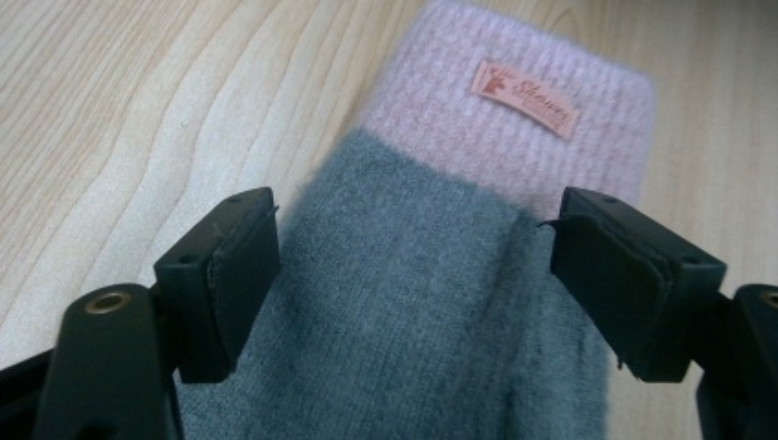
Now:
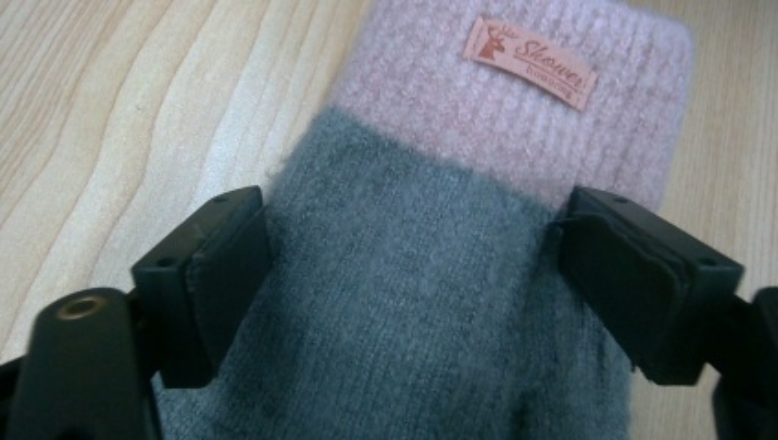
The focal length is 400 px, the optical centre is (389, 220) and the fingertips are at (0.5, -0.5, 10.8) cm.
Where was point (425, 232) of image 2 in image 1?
[435, 238]
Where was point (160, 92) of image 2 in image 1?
[202, 112]
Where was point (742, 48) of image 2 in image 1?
[698, 97]
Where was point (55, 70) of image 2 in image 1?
[110, 89]
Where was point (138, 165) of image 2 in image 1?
[182, 175]
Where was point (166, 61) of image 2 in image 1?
[207, 85]
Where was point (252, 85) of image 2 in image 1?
[282, 109]
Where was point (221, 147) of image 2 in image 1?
[255, 162]
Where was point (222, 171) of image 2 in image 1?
[256, 183]
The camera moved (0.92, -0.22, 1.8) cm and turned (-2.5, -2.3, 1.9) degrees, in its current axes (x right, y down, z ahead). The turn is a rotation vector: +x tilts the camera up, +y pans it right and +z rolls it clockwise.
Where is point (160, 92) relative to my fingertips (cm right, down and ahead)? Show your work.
Match in image 1: (202, 112)
Lens distortion: small
With the camera's turn undone = (202, 112) rotated by (2.5, 2.3, -1.9) degrees = (215, 101)
Parallax in x = 215 - 160 = 55 px
Pixels from centre = 215 - 389 = -174 px
Depth = (focal length · move right - pixels from centre · move ahead) / parallax = (400 · 0.92 - (-174) · 1.8) / 55 = (368 - (-313.2)) / 55 = 681.2 / 55 = 12.4 cm
Right of the camera = (x - centre x) · depth / focal length = (160 - 389) · 12.4 / 400 = -7.1 cm
Down from the camera = (y - centre y) · depth / focal length = (92 - 220) · 12.4 / 400 = -4.0 cm
From the fingertips = (right, down, depth) - fingertips = (-7.1, -4.0, 12.4) - (0.5, -0.5, 10.8) = (-7.6, -3.5, 1.6) cm
Between the fingers? no
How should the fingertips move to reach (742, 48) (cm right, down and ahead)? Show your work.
Match in image 1: (698, 97)
Lens distortion: small, but the shift is too small to rely on once the turn is undone
Depth ≈ 14.4 cm
Right of the camera = (x - centre x) · depth / focal length = (742 - 389) · 14.4 / 400 = 12.7 cm
Down from the camera = (y - centre y) · depth / focal length = (48 - 220) · 14.4 / 400 = -6.2 cm
From the fingertips = (right, down, depth) - fingertips = (12.7, -6.2, 14.4) - (0.5, -0.5, 10.8) = (12.2, -5.7, 3.6) cm
Between the fingers? no
